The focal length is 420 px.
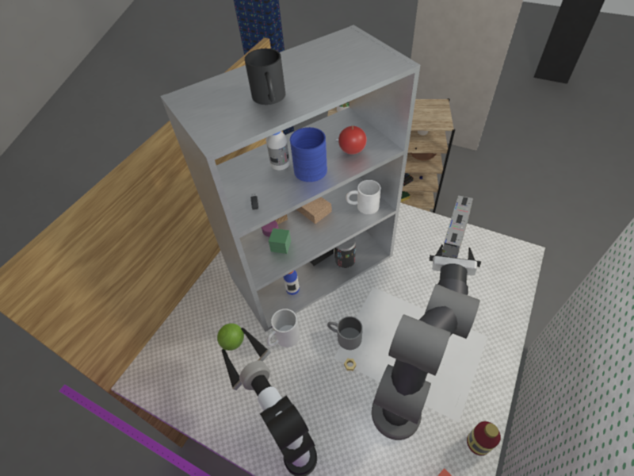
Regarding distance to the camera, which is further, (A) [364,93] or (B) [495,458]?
(B) [495,458]

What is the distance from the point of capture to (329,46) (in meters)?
1.02

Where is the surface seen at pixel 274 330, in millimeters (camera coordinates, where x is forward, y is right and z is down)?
(1248, -127, 277)

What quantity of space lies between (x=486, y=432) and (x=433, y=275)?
55.6 centimetres

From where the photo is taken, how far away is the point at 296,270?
58.12 inches

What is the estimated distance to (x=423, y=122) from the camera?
79.83 inches

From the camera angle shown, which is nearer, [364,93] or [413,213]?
[364,93]

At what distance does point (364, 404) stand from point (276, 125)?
0.81m

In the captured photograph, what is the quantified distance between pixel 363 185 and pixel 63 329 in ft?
2.95

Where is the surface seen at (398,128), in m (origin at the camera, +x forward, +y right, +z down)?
(1.098, 0.214, -0.289)

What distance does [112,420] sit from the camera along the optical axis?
1.05 metres

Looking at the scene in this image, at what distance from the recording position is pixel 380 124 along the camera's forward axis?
3.807 feet

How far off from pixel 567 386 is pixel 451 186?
1617 mm

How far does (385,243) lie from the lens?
1.48 m

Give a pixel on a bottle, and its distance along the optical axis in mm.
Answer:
[278, 151], 1052 mm

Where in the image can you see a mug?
[283, 324]

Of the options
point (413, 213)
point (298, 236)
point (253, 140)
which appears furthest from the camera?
point (413, 213)

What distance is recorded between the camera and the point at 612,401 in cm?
98.3

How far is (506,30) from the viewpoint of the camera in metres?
2.28
